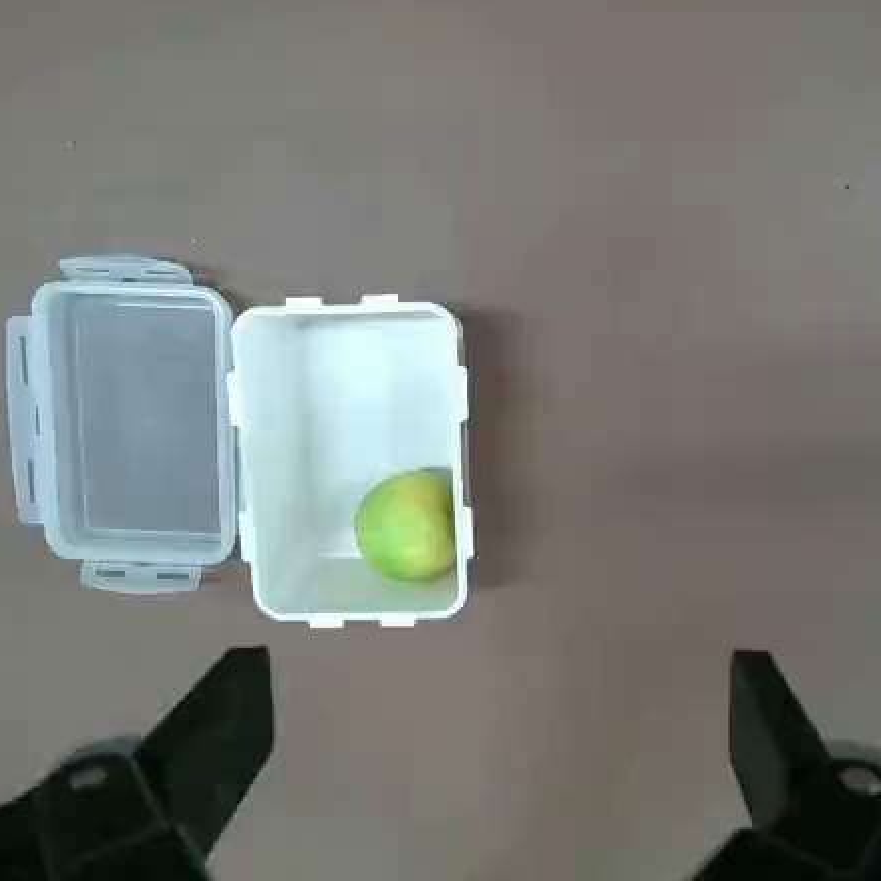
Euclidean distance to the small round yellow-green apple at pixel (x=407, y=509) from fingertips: 42.6 centimetres
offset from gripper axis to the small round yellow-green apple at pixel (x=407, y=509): 10.1 centimetres to the left, 7.5 centimetres down
